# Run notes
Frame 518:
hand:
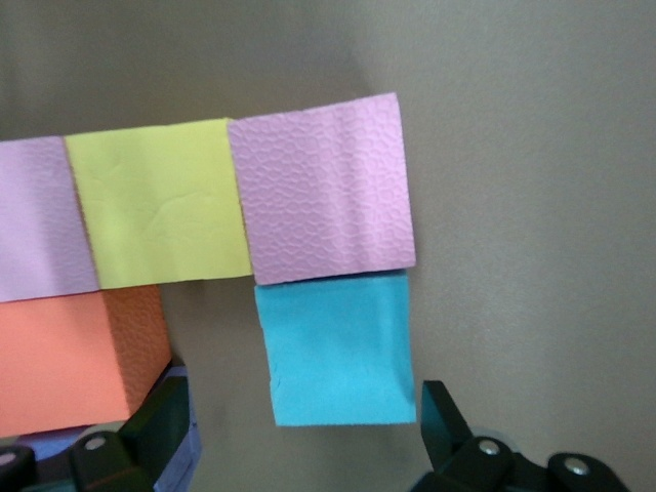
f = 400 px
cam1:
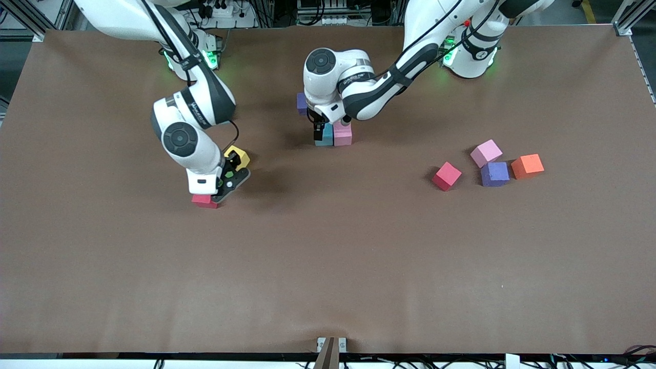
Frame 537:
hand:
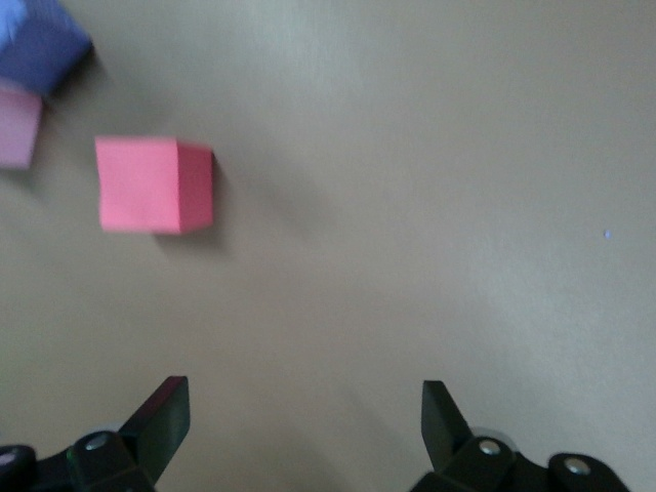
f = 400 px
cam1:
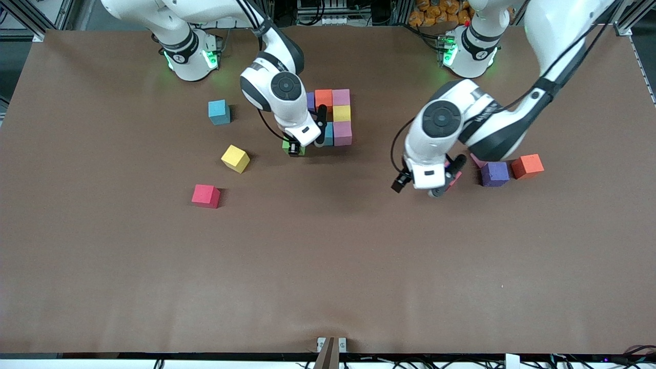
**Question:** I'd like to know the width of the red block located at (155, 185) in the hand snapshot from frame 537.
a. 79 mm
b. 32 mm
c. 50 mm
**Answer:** a

